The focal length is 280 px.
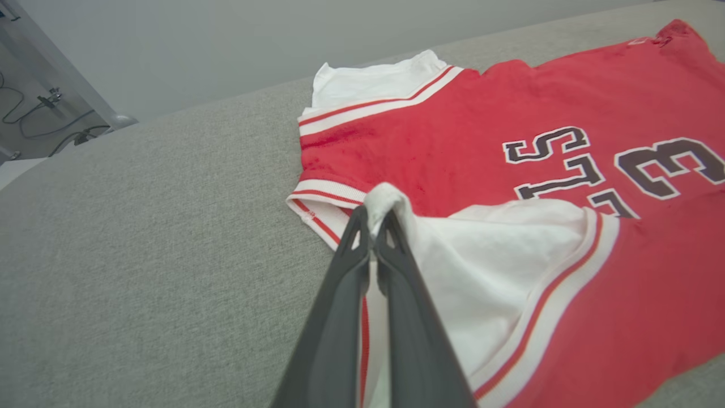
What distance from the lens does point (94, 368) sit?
0.14m

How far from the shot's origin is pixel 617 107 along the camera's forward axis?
22.8 cm

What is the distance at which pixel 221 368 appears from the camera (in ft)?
0.46

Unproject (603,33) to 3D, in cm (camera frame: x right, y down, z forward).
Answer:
(29.8, -19.8, 32.7)

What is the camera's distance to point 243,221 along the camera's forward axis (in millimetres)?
189

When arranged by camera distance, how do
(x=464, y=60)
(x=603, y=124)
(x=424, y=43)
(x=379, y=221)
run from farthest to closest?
1. (x=424, y=43)
2. (x=464, y=60)
3. (x=603, y=124)
4. (x=379, y=221)

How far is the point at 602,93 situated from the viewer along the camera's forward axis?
24.1 cm

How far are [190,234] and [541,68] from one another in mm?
332

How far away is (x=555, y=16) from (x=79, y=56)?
0.88 meters

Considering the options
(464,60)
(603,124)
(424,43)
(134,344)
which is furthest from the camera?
(424,43)

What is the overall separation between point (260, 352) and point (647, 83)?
1.275 feet

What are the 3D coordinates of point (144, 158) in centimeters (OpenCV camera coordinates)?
(-19.7, -3.2, 24.4)

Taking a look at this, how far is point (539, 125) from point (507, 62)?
0.237 ft

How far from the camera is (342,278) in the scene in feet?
0.24

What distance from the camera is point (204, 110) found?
11.50 inches

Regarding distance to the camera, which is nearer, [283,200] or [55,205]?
[283,200]

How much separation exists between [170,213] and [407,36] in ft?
1.65

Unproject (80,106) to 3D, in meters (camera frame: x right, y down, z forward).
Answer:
(-1.079, -0.333, 1.000)

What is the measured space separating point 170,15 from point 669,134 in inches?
23.99

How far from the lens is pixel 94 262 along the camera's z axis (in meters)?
0.18

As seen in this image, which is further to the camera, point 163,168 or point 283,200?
point 163,168

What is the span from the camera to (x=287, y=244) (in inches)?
6.93

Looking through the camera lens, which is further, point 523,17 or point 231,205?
point 523,17
